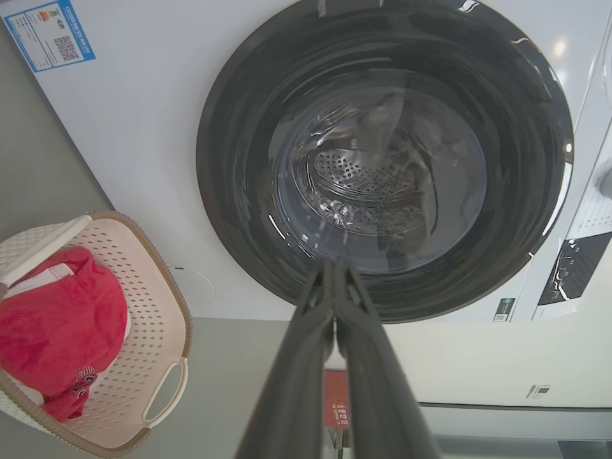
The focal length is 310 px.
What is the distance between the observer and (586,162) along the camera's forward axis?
0.405 m

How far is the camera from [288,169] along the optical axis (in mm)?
481

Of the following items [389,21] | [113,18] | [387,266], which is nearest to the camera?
[389,21]

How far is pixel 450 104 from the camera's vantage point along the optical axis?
36.7 centimetres

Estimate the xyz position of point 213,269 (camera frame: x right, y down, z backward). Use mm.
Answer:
(-181, 79, -634)

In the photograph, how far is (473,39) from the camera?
30.8cm

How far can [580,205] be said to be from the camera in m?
0.442

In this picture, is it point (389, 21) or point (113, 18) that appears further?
point (113, 18)

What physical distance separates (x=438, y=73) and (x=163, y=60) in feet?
1.106

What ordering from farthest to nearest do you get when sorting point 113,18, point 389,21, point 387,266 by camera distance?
point 387,266 → point 113,18 → point 389,21

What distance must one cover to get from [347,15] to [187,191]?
1.156 ft

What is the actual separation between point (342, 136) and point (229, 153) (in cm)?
16.1

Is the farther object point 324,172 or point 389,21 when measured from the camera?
point 324,172

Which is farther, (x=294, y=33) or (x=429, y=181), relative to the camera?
(x=429, y=181)

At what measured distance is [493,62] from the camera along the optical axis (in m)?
0.319

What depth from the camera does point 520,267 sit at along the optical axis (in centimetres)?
45.5

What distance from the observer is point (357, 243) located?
0.558 metres

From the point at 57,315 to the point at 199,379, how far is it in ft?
1.680

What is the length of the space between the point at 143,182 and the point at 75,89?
15.2 cm

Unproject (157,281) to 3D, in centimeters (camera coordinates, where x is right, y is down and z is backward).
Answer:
(-23.9, 8.5, -52.7)

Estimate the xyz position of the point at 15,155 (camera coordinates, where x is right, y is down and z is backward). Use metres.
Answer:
(-0.402, -0.102, -0.462)

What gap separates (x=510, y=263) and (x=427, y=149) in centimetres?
22.1

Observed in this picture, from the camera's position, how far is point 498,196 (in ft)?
1.363
